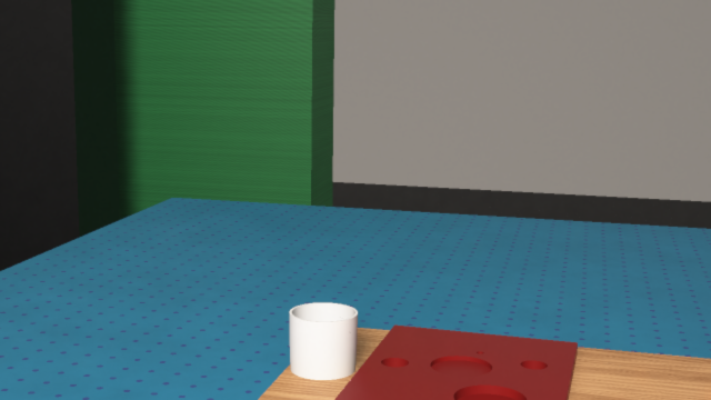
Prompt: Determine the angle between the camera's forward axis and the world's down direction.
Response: 80 deg

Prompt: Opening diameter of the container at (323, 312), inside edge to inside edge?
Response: 1.8 inches

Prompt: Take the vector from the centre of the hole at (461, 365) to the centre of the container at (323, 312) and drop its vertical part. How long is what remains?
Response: 3.9 inches

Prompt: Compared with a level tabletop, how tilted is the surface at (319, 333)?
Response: 90 deg

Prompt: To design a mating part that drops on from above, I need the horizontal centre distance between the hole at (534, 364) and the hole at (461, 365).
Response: 2.1 inches

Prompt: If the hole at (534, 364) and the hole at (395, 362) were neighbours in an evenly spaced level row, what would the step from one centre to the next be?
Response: 3.9 inches

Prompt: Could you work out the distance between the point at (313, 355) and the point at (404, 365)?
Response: 2.7 inches

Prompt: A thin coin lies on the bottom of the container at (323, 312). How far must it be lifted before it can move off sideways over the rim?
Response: 1.5 inches

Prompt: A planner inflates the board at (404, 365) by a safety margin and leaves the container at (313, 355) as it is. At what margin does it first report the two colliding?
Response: 0.3 inches

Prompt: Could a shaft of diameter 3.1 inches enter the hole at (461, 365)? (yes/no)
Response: No

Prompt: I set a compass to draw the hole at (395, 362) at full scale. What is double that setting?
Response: 0.8 inches

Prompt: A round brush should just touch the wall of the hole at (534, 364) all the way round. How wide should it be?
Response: 0.8 inches

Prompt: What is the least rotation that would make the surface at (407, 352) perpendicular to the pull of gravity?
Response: 0 deg

